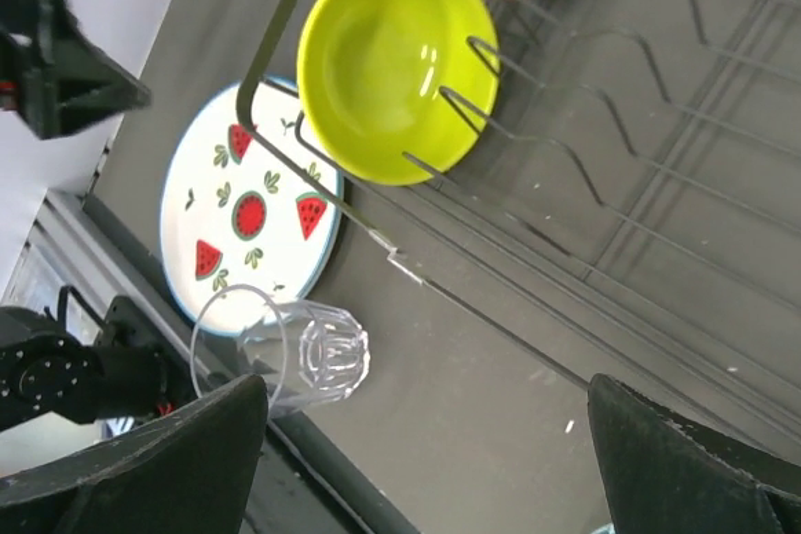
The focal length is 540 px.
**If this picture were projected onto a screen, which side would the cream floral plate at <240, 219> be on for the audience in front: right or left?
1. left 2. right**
1. left

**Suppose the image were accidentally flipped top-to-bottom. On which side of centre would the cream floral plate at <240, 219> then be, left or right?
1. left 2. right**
1. left

